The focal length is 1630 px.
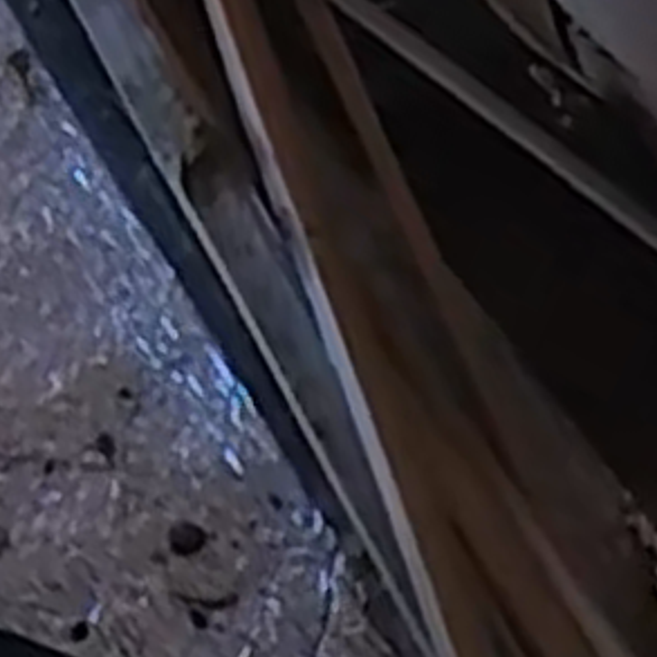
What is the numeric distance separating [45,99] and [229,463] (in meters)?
0.185

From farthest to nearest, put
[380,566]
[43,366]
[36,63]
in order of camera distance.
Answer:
[36,63]
[43,366]
[380,566]

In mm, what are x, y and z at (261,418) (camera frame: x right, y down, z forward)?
(-24, 32, 579)

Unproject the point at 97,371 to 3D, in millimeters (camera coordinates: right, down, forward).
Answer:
(-85, 16, 597)

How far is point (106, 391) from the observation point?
59.3 cm

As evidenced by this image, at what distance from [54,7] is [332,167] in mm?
135

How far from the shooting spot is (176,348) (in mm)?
601

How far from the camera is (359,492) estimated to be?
545 millimetres

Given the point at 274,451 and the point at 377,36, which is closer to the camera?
the point at 274,451

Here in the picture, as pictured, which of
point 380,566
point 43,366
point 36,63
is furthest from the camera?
point 36,63

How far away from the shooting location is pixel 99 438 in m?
0.583

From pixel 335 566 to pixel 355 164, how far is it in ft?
0.601

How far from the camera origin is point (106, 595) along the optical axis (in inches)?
21.78

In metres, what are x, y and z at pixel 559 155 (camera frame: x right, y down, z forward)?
(0.093, -0.069, 0.654)

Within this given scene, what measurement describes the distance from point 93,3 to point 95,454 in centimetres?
19.5

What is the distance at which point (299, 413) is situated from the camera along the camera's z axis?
56.8 centimetres

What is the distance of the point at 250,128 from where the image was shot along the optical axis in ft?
2.064

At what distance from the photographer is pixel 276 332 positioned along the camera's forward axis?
57.9cm

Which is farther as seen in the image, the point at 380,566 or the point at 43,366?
the point at 43,366

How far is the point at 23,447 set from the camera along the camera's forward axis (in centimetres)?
58.1

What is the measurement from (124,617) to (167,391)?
86 mm

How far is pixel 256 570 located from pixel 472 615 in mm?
78

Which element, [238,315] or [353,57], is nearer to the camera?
[238,315]
